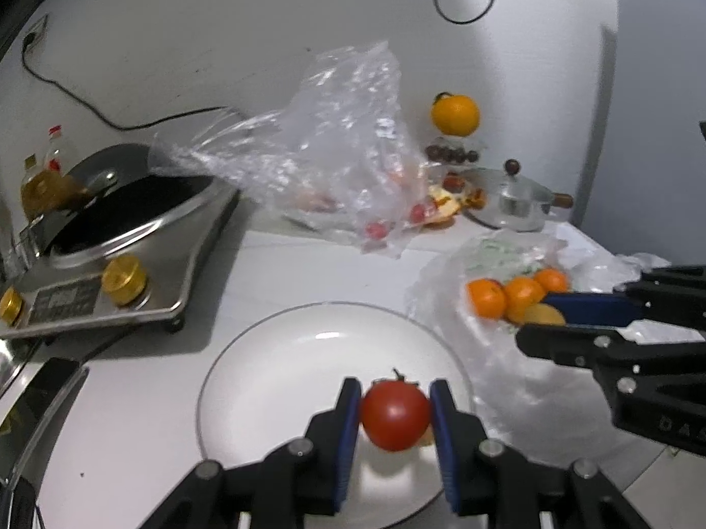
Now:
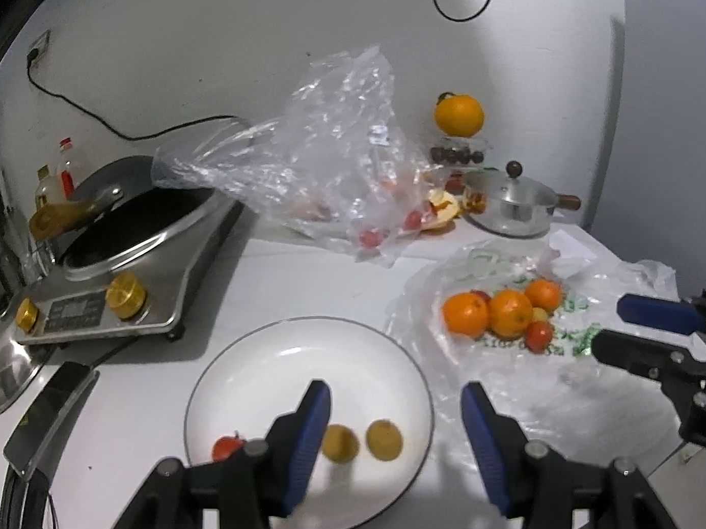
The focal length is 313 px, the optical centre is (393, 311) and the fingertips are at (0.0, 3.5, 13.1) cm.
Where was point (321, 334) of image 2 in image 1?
[343, 320]
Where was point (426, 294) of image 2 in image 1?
[445, 279]
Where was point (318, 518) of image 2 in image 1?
[352, 517]
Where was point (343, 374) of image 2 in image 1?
[367, 361]
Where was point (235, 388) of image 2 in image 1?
[251, 379]
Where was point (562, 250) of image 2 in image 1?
[568, 240]
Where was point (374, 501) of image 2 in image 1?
[413, 495]
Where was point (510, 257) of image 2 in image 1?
[517, 248]
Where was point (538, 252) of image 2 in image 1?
[545, 243]
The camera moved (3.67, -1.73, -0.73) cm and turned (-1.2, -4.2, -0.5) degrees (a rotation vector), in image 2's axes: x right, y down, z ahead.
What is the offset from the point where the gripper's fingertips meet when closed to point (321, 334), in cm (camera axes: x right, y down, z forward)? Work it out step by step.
In image 1: (343, 320)
Lens distortion: small
Without the rotation = (343, 320) rotated by (1.2, 4.2, 0.5) degrees = (366, 313)
Parallax in x = 366 − 321 = 45 px
Pixels from centre = 366 − 393 = -27 px
Depth = (focal length × move right − pixels from centre × move ahead) / parallax = (313 × 3.67 − (-27) × (-0.73)) / 45 = (1148.71 − 19.71) / 45 = 1129 / 45 = 25.1 cm
Right of the camera = (x − centre x) × depth / focal length = (321 − 393) × 25.1 / 313 = -5.8 cm
Down from the camera = (y − centre y) × depth / focal length = (334 − 311) × 25.1 / 313 = 1.8 cm
Offset = (right, down, depth) − fingertips = (-5.8, 1.8, 25.1) − (0.0, 3.5, 13.1) = (-5.8, -1.7, 12.0) cm
Would the fingertips close on that exact spot? no
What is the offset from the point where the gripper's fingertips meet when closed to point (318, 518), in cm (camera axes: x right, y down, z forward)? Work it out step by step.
In image 1: (352, 517)
Lens distortion: too large to triangulate
Depth ≈ 15.1 cm
Right of the camera ≈ -4.4 cm
Down from the camera ≈ 12.2 cm
Offset = (right, down, depth) − fingertips = (-4.4, 12.2, 15.1) − (0.0, 3.5, 13.1) = (-4.4, 8.7, 2.0) cm
Would the fingertips close on that exact spot? no
